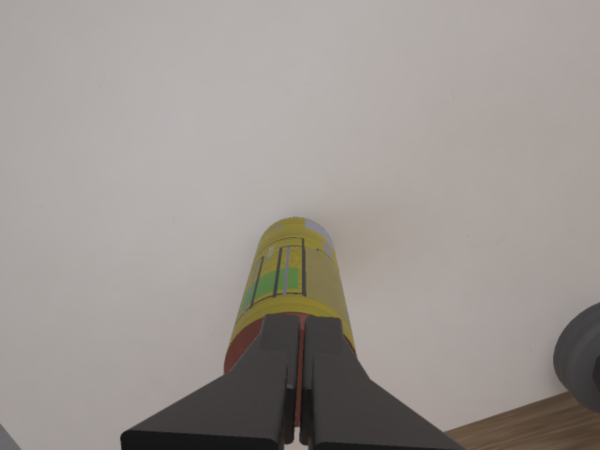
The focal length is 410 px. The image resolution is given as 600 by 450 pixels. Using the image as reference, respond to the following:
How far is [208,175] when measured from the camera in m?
0.27

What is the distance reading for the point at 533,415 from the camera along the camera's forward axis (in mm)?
375

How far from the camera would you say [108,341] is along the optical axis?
0.31m

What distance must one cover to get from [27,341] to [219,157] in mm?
206

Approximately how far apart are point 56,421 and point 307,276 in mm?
280

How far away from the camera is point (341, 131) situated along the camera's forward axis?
259 millimetres

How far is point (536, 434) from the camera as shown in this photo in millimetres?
358

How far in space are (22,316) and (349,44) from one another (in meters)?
0.30

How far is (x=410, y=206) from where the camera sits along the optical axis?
0.27 metres

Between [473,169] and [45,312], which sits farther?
[45,312]

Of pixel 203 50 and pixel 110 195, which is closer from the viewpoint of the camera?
pixel 203 50

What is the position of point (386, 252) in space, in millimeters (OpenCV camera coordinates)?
(60, 19, 284)

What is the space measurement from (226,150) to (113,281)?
126 mm

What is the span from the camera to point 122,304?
0.975 ft

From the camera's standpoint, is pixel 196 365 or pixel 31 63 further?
pixel 196 365

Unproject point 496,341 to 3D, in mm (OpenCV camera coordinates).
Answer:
(146, 87, 305)

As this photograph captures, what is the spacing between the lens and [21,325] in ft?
0.99

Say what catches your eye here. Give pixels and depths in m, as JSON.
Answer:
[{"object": "can", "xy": [290, 287], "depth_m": 0.173}]
